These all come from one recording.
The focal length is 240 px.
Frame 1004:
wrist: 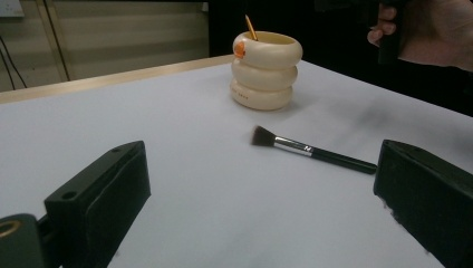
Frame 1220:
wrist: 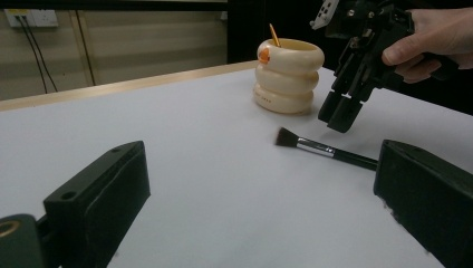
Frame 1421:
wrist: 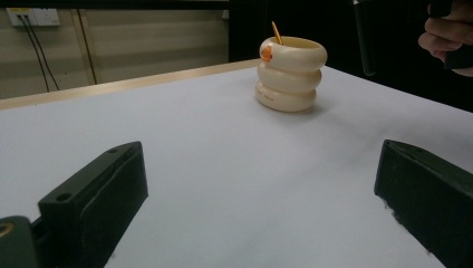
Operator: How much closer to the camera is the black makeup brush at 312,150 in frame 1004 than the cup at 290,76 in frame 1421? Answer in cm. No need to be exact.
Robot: 7
